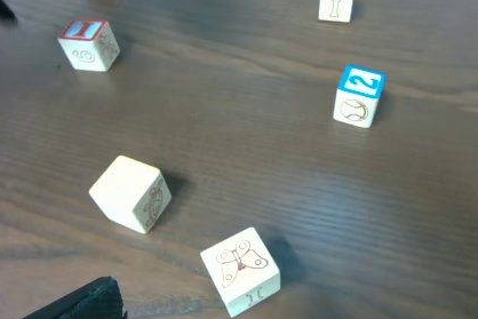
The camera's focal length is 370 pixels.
Is the breadth of the white butterfly block at pixel (239, 263) smaller than 5 cm? (Y/N) Y.
